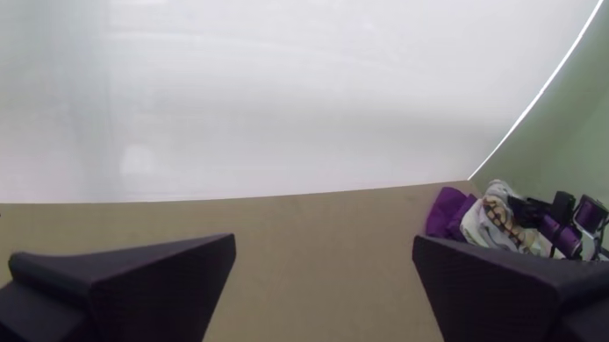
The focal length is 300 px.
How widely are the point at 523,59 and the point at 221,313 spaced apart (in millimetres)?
968

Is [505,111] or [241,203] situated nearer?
[241,203]

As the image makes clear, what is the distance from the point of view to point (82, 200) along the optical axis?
0.565 m

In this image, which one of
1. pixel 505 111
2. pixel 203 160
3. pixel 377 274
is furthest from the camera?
pixel 505 111

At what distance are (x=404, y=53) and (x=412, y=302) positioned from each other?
1.615ft

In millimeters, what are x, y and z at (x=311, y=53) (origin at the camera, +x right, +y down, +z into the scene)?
(10, -208, 511)

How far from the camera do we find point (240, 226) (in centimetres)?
50.6

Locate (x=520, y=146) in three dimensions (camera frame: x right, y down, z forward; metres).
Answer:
(0.943, -0.103, 1.078)

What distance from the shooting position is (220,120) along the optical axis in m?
0.559

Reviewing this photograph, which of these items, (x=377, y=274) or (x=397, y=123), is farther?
(x=397, y=123)

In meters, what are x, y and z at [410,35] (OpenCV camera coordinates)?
(0.208, -0.270, 0.534)

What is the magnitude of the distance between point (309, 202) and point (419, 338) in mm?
337

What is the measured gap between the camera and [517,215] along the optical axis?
1.736 feet

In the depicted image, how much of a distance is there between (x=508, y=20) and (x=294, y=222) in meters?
0.695

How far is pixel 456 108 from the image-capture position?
29.49 inches

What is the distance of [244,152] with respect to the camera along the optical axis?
64.0 cm

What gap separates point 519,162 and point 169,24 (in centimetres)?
149.2

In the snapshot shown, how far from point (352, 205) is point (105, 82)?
0.530 meters

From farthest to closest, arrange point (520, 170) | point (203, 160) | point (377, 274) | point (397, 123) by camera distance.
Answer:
point (520, 170), point (397, 123), point (203, 160), point (377, 274)

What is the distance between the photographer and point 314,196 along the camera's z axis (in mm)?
607

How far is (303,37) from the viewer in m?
0.479

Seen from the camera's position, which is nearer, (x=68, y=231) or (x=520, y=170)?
(x=68, y=231)

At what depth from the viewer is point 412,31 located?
0.528 metres
